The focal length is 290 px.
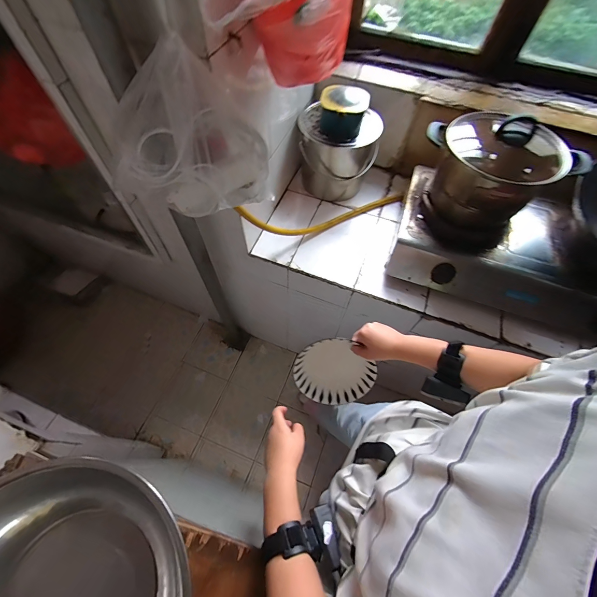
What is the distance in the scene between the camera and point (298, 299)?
1.010 metres

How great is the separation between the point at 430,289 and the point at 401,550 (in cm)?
68.8

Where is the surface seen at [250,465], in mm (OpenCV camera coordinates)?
(-201, 700, 1236)

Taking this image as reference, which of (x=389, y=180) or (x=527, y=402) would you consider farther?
(x=389, y=180)

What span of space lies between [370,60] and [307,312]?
812 millimetres

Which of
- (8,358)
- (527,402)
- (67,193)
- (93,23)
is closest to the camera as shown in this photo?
(527,402)

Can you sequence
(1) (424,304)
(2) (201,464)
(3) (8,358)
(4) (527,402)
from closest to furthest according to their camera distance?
1. (4) (527,402)
2. (1) (424,304)
3. (2) (201,464)
4. (3) (8,358)

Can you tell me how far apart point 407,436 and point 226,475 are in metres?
0.983

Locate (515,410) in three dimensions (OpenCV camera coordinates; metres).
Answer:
(0.179, 0.092, 0.242)

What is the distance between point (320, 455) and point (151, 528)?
0.963 meters

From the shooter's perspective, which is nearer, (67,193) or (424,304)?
(424,304)

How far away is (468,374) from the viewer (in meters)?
0.473

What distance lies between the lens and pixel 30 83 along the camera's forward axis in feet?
2.068

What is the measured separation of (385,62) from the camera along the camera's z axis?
0.894 meters

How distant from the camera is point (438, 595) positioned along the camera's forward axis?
18.7 centimetres

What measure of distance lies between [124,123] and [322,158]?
0.569 metres

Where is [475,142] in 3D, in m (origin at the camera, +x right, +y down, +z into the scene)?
(0.416, -0.365, 0.689)

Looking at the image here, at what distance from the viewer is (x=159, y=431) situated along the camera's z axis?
4.254 feet

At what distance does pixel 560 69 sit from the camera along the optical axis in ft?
2.631

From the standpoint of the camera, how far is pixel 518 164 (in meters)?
0.681

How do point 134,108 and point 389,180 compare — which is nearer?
point 134,108

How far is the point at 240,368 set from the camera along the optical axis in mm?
1409

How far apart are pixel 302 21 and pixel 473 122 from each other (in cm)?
51.3
